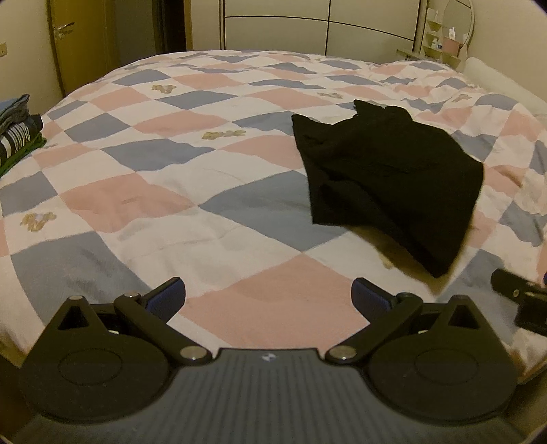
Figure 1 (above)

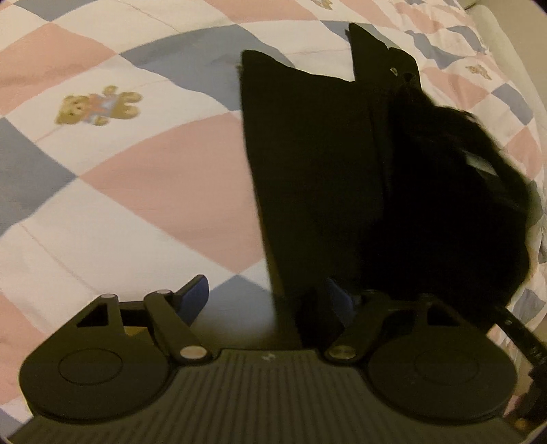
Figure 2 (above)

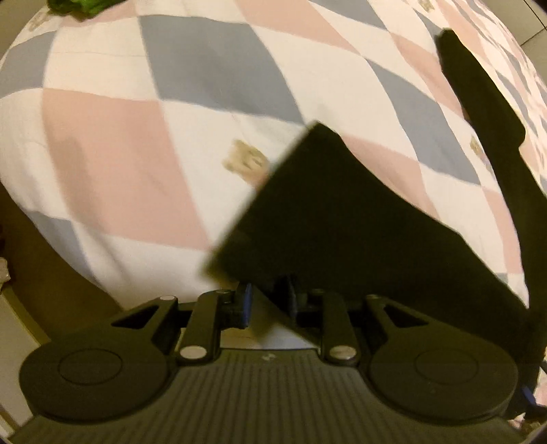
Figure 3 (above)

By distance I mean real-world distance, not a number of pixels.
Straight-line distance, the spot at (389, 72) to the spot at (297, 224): 23.2 cm.
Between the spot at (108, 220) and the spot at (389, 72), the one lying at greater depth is the spot at (389, 72).
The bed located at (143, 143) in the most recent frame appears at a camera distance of 17.2 cm.
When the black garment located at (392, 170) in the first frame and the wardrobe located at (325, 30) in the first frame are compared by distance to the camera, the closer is the black garment.
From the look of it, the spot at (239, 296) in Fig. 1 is 21.6 cm from the camera.
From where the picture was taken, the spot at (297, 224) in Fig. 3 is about 17.8 cm away.
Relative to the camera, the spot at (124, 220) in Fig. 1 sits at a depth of 27.4 cm.
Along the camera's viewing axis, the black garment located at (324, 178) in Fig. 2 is 21.4 cm out.
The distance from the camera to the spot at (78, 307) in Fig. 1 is 7.1 cm.
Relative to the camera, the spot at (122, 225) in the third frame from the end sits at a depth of 26.7 cm.
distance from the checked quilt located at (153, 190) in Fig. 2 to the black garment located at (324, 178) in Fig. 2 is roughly 13.8 cm
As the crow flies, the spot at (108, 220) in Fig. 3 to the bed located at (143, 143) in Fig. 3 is 6.4 cm.
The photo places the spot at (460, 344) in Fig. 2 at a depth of 5.2 cm.
